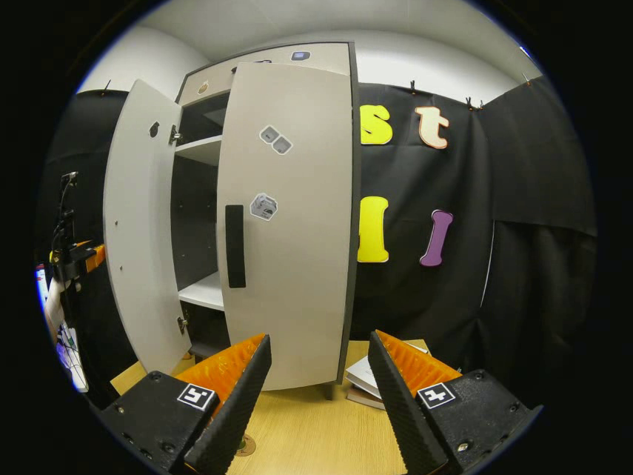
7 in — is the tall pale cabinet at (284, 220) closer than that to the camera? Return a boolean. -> False
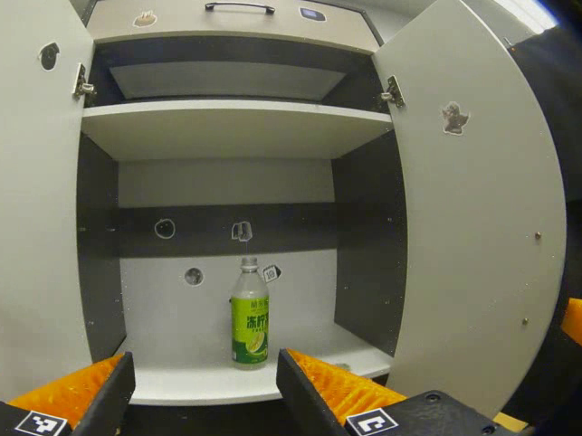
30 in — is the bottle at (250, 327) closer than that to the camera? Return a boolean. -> True
